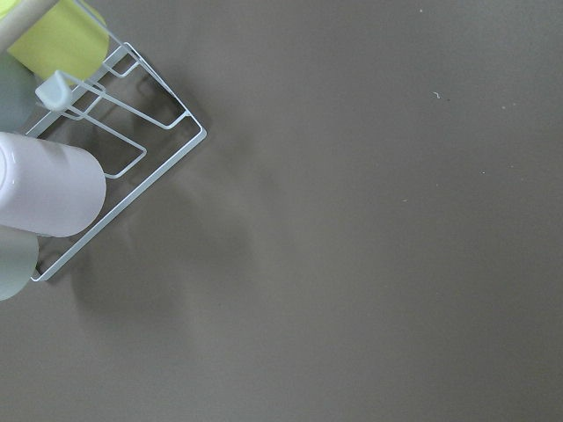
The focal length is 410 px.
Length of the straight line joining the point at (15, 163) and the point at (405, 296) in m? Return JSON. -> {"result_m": 0.32}
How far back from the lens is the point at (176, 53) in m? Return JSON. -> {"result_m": 0.43}
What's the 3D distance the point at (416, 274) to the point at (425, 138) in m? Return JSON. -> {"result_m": 0.13}
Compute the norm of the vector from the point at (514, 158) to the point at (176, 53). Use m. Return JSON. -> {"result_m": 0.35}
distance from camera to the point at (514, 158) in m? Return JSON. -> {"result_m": 0.37}
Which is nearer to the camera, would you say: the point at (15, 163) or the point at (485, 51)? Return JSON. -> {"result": "point at (15, 163)"}
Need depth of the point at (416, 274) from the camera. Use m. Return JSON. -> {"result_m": 0.37}
